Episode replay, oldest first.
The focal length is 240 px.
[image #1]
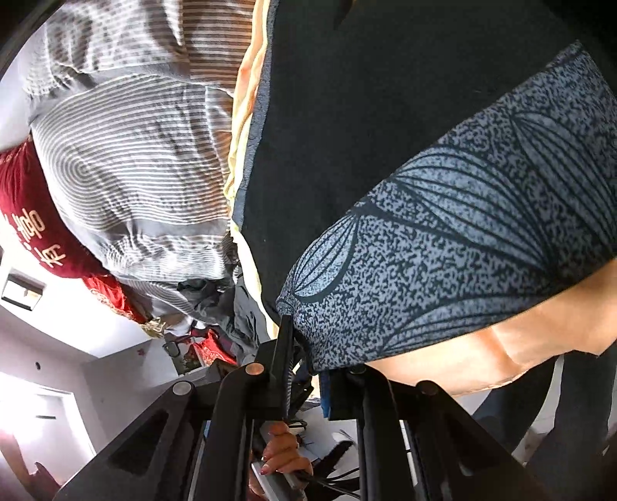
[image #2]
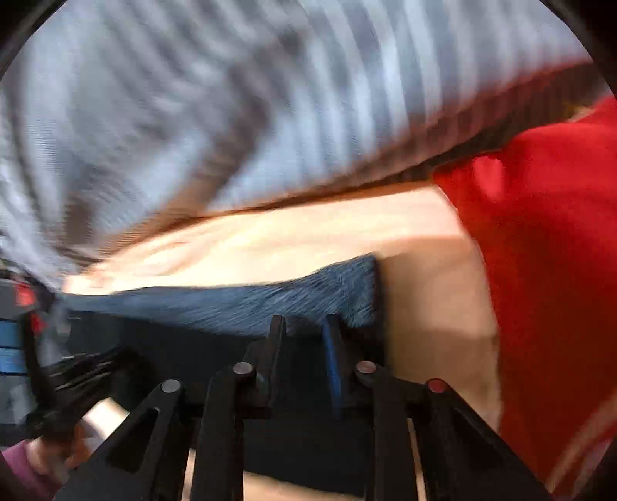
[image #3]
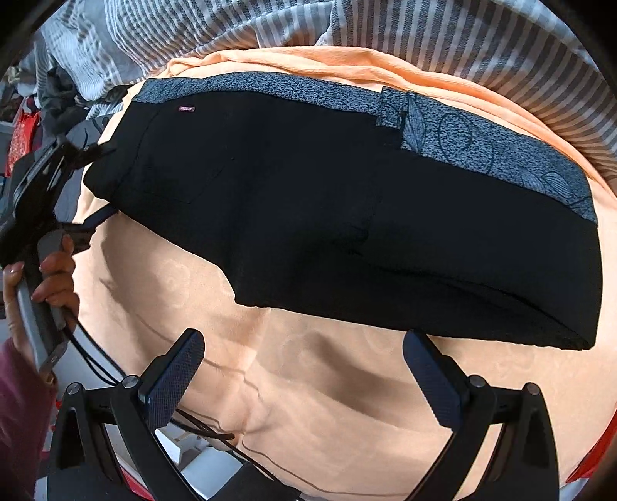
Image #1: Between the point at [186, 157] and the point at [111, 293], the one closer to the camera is the point at [186, 157].
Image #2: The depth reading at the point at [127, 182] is 13.8 cm.
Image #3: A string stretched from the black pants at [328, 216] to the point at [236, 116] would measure 12.5 cm.
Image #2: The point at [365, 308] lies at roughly 14.3 cm from the camera.
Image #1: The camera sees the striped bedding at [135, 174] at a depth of 39.1 cm.
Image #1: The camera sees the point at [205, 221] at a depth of 52.6 cm.
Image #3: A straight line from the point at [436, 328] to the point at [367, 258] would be 6.3 cm long.
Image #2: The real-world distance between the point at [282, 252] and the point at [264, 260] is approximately 1.7 cm.
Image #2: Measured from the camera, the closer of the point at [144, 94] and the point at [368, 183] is the point at [144, 94].
